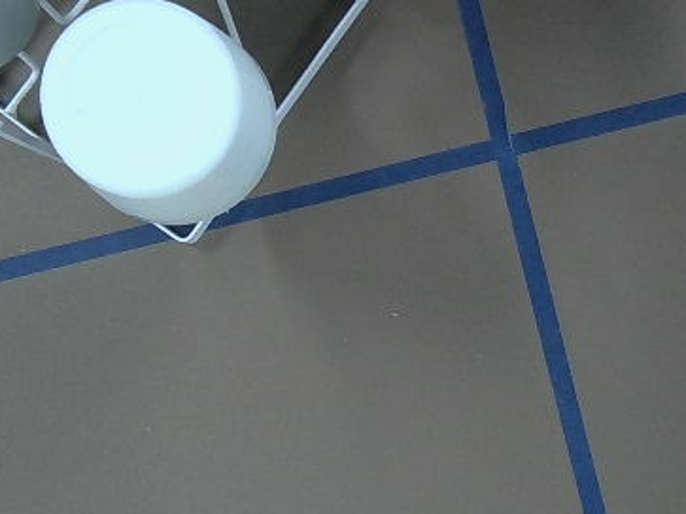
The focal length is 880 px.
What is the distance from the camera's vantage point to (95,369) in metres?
0.42

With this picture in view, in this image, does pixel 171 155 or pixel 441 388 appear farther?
pixel 441 388

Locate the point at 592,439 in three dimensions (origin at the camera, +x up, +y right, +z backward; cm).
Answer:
(-8.4, 11.5, -40.3)

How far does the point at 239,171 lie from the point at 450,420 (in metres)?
0.18

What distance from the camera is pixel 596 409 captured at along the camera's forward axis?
1.325ft

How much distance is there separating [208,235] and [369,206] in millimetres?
77

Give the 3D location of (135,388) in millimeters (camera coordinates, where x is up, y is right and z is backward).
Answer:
(-62, -98, -415)

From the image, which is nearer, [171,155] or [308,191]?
[171,155]

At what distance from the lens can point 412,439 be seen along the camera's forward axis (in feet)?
1.34

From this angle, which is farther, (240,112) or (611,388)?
(611,388)

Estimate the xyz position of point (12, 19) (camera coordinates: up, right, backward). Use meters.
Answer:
(0.088, -0.122, -0.329)

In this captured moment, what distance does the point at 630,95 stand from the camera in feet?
1.34

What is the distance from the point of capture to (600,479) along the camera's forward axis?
40.2cm

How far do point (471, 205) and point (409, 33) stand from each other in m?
0.09

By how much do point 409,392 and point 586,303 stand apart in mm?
92

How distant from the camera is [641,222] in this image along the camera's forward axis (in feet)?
1.33

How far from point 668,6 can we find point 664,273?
12.4 centimetres

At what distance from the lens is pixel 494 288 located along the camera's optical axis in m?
0.41

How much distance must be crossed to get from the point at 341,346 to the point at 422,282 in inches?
1.91

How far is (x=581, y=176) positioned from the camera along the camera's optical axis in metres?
0.41

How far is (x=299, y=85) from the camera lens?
413 mm
